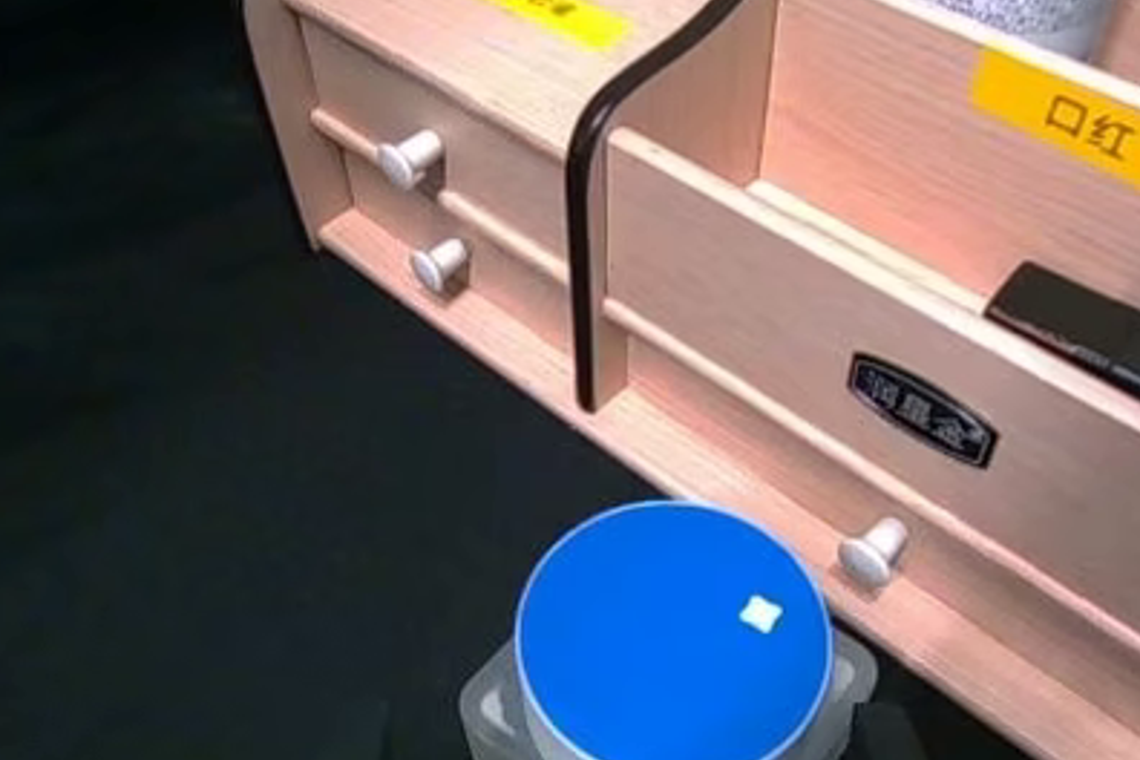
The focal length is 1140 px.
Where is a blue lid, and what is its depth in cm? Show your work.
Location: (675, 631)
Endpoints: (516, 643), (830, 643)
Span in the image = 830 - 516 = 314 px
Physical span ~ 5.2 cm
Depth = focal length * physical span / span in the image = 1140 * 5.2 / 314 = 18.9 cm
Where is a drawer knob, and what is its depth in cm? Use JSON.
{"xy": [407, 162], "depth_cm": 27.0}
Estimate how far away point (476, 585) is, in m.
0.263
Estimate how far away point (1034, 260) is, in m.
0.237
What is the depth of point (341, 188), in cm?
33.2
